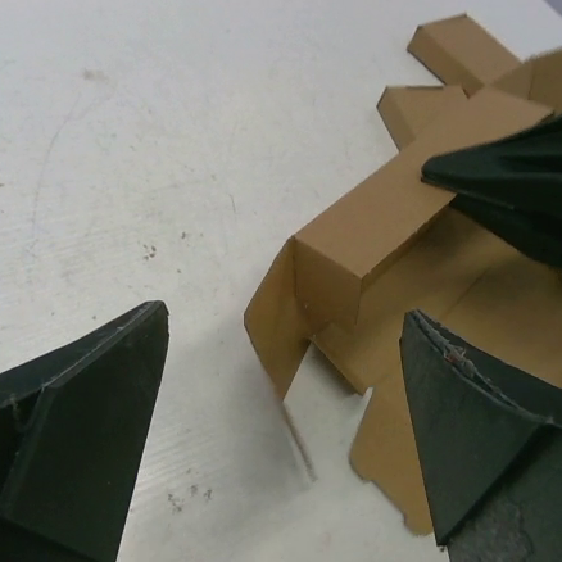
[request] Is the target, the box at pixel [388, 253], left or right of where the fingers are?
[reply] Right.
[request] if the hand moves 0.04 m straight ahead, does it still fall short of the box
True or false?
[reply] True.
